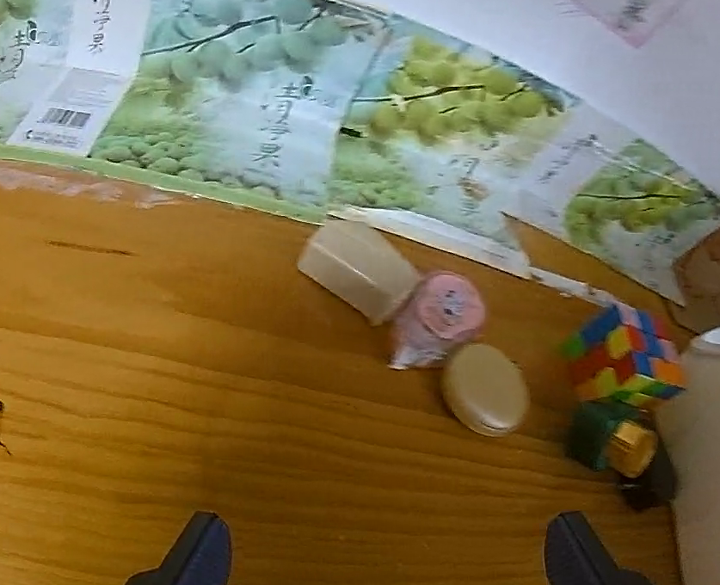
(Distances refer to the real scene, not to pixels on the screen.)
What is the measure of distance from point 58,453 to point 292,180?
0.217m

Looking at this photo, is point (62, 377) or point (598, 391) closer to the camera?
point (62, 377)

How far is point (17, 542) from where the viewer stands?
0.159 m

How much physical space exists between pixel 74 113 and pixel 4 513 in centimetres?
25.3

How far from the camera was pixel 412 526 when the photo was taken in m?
0.230

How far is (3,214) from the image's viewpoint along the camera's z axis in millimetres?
242

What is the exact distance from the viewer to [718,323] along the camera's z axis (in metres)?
0.485

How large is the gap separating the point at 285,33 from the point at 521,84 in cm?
16.9

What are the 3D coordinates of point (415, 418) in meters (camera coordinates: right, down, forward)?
(0.028, 0.065, 0.266)

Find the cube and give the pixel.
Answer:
(624, 354)

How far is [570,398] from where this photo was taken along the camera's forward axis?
322mm

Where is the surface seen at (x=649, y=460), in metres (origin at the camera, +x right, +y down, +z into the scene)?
(0.184, 0.101, 0.286)

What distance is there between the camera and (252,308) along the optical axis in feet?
0.879

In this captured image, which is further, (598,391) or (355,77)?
(355,77)

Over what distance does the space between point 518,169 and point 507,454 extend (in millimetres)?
246

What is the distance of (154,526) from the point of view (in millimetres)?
187

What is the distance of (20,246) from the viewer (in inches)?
9.26

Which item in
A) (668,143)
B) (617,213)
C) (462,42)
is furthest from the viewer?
(617,213)
